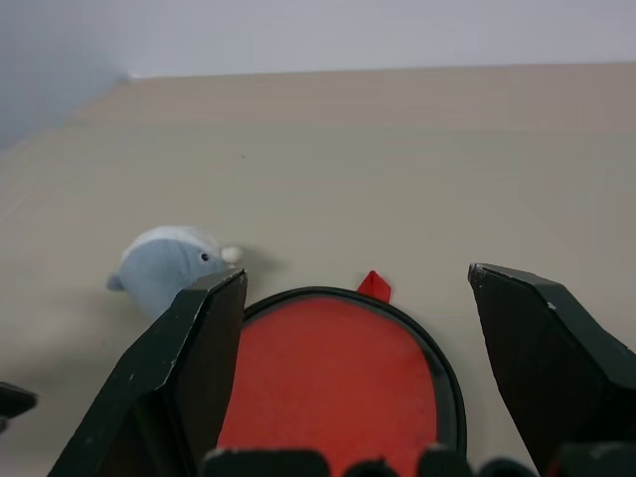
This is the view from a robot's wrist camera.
Estimate the distance that separates pixel (458, 402) and pixel (194, 234).
[A] 0.198 m
[B] 0.041 m
[C] 0.069 m
[D] 0.117 m
A
What distance separates the case near (338, 373) from the camera?
[A] 0.237 m
[B] 0.439 m
A
Say whether pixel (142, 80) sits closer to the lens than pixel (459, 440) does.
[A] No
[B] Yes
A
Determine whether pixel (281, 430) is positioned at a distance of less than 0.36 m from the camera.
[A] Yes
[B] No
A
Find the depth of pixel (608, 353).
[A] 0.061 m
[B] 0.031 m
[C] 0.044 m
A
